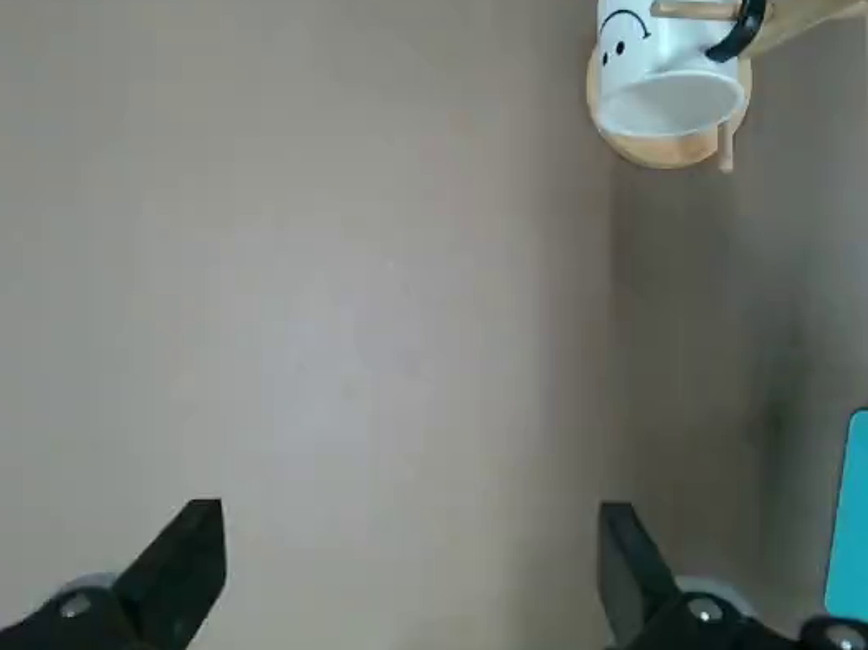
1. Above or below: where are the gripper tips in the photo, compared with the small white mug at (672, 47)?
below
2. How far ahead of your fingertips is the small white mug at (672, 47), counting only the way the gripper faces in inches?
about 10.4 inches
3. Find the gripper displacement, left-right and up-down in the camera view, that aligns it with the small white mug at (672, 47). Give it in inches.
5.5 inches right and 7.0 inches up
